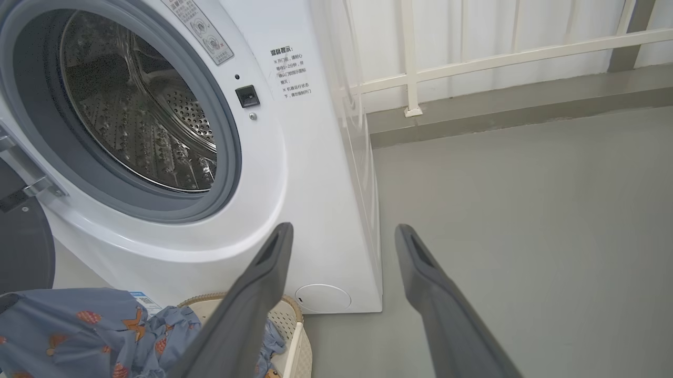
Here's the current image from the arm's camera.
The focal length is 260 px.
* **deeper of the spot at pixel (386, 177) and the spot at pixel (496, 75):** spot at pixel (496, 75)
* **camera range to the spot at pixel (597, 64) (centimeters):** 97.2
* **depth to the spot at pixel (191, 201) (centimeters):** 40.9
* **the spot at pixel (370, 32)-the spot at pixel (447, 187) closer to camera:** spot at pixel (447, 187)
* **camera range to the spot at pixel (490, 198) (centimeters):** 68.9
